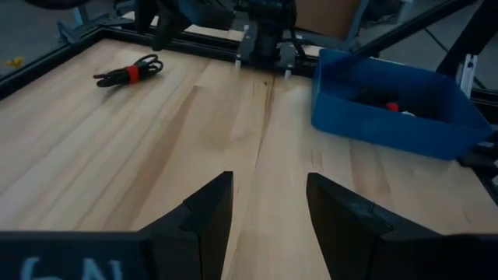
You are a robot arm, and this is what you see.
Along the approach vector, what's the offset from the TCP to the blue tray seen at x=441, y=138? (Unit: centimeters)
26
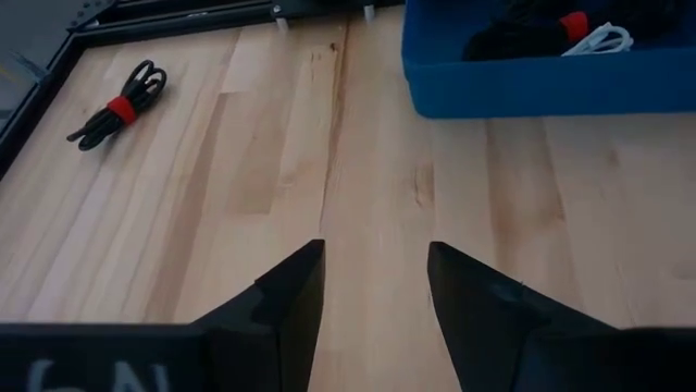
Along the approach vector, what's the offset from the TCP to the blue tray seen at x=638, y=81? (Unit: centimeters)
17
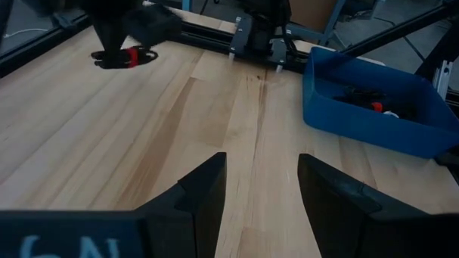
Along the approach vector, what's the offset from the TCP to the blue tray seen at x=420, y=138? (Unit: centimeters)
26
